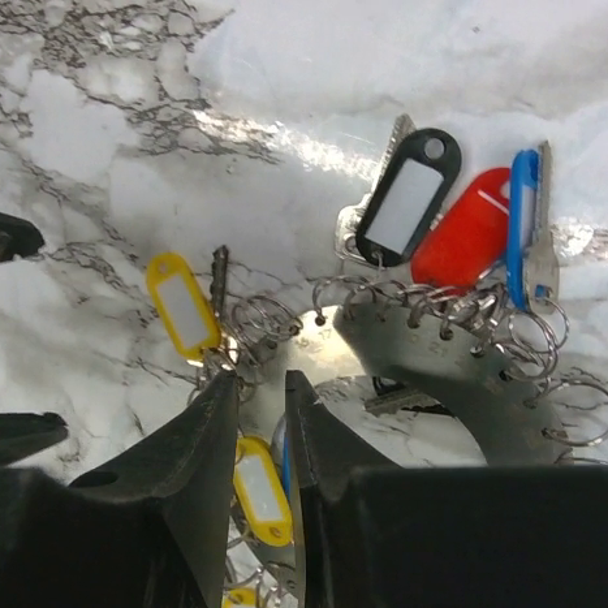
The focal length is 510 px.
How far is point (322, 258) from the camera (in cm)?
19.3
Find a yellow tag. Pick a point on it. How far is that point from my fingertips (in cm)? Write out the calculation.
Where the fingertips would meet: pixel (259, 383), depth ≈ 14.9 cm
Yellow tag: pixel (262, 488), depth ≈ 21.2 cm
Ahead = object depth − fingertip depth = 21.2 − 14.9 = 6.3 cm
Right of the fingertips ≈ -0.2 cm
Down from the fingertips ≈ 5.2 cm
Straight-line distance = √(ahead² + right² + down²) = √(6.3² + (-0.2)² + 5.2²) = 8.2 cm
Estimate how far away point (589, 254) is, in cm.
16.1
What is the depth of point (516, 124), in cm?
16.2
